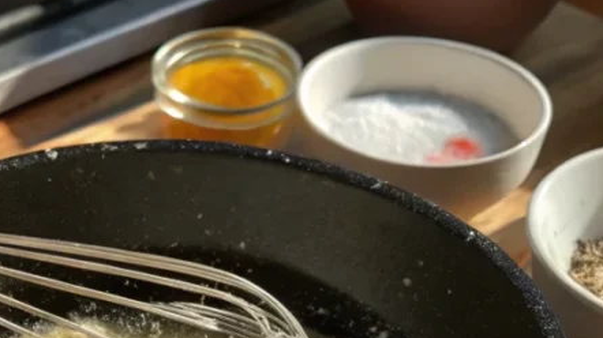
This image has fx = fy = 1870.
Q: Estimate how far the small glass jar near (227, 86) lies from the small white bowl near (441, 78) in the physical scene.
(1) 4.5 cm
(2) 8.6 cm
A: 2
Q: In this picture, how far from the camera is the small white bowl near (441, 78)?
(1) 128.2 cm
(2) 75.2 cm
A: 2
Q: How far back from the lens is the small glass jar?
(1) 75.4 cm
(2) 50.1 cm
(3) 33.2 cm
(4) 22.1 cm
A: 1
Q: The surface at (127, 48) and the surface at (336, 236): which of them is farther from the lens?
(1) the surface at (127, 48)
(2) the surface at (336, 236)
A: 1
Q: Please tell me the depth of the surface at (525, 312) as seen from the camera.
(1) 5.7 cm
(2) 58.2 cm
(3) 26.9 cm
(4) 12.4 cm
A: 2
Q: Could you estimate how far the surface at (108, 194) is from the camera?
(1) 64.5 cm
(2) 38.0 cm
A: 1
Q: Give an estimate of the distance between the surface at (108, 194) and the surface at (336, 236).
(1) 16.6 cm
(2) 5.5 cm
(3) 11.5 cm
(4) 8.0 cm
A: 4
